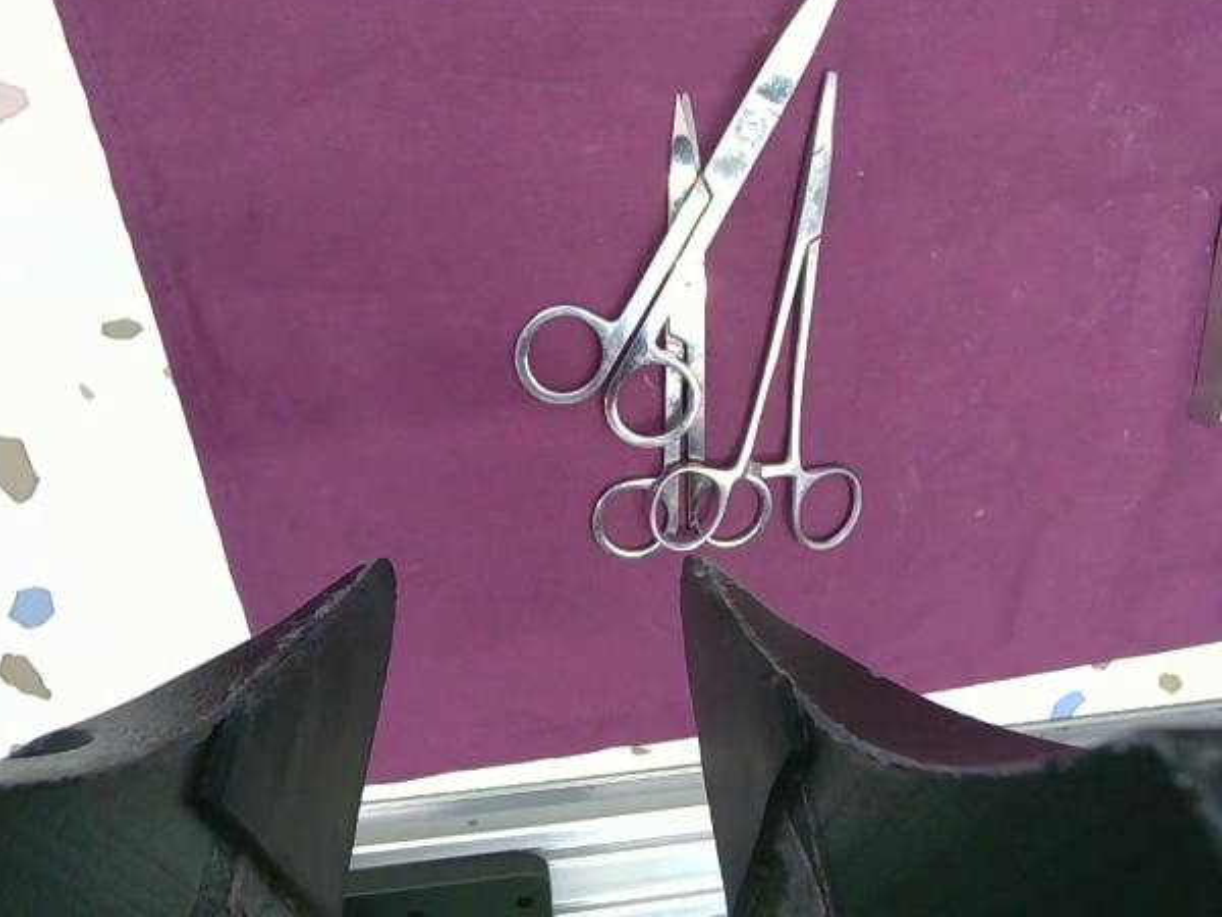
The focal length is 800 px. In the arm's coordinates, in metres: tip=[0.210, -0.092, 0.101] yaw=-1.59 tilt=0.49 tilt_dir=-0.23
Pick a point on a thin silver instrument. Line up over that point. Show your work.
Thin silver instrument: at (685, 331)
Spot straight below the gripper: (518, 410)
Error right in the image ~ 0.049 m
Error up in the image ~ 0.022 m
Image right, in the arm's axes = (cos(yaw), sin(yaw)) = (cos(-1.59), sin(-1.59)) = (-0.019, -1.000)
Image up, in the arm's axes = (-sin(yaw), cos(yaw)) = (1.000, -0.019)
Move = error right * image right + error up * image up = 0.049 * (-0.019, -1.000) + 0.022 * (1.000, -0.019) = (0.021, -0.049) m
Goal = tip + move = (0.210, -0.092) + (0.021, -0.049) = (0.231, -0.141) m
Length of the move = sqrt(0.021**2 + (-0.049)**2) = 0.053 m
Already lined up (within 0.02 m)? 0.053 >= 0.02, so no
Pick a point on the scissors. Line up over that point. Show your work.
Scissors: at (626, 337)
Spot straight below the gripper: (518, 410)
Error right in the image ~ 0.031 m
Error up in the image ~ 0.022 m
Image right, in the arm's axes = (cos(yaw), sin(yaw)) = (cos(-1.59), sin(-1.59)) = (-0.019, -1.000)
Image up, in the arm's axes = (-sin(yaw), cos(yaw)) = (1.000, -0.019)
Move = error right * image right + error up * image up = 0.031 * (-0.019, -1.000) + 0.022 * (1.000, -0.019) = (0.021, -0.031) m
Goal = tip + move = (0.210, -0.092) + (0.021, -0.031) = (0.231, -0.123) m
Length of the move = sqrt(0.021**2 + (-0.031)**2) = 0.037 m
Already lined up (within 0.02 m)? 0.037 >= 0.02, so no
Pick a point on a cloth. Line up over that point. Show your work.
Cloth: at (387, 151)
Spot straight below the gripper: (518, 410)
Error right in the image ~ -0.031 m
Error up in the image ~ 0.070 m
Image right, in the arm's axes = (cos(yaw), sin(yaw)) = (cos(-1.59), sin(-1.59)) = (-0.019, -1.000)
Image up, in the arm's axes = (-sin(yaw), cos(yaw)) = (1.000, -0.019)
Move = error right * image right + error up * image up = -0.031 * (-0.019, -1.000) + 0.070 * (1.000, -0.019) = (0.071, 0.030) m
Goal = tip + move = (0.210, -0.092) + (0.071, 0.030) = (0.281, -0.062) m
Length of the move = sqrt(0.071**2 + 0.030**2) = 0.077 m
Already lined up (within 0.02 m)? 0.077 >= 0.02, so no
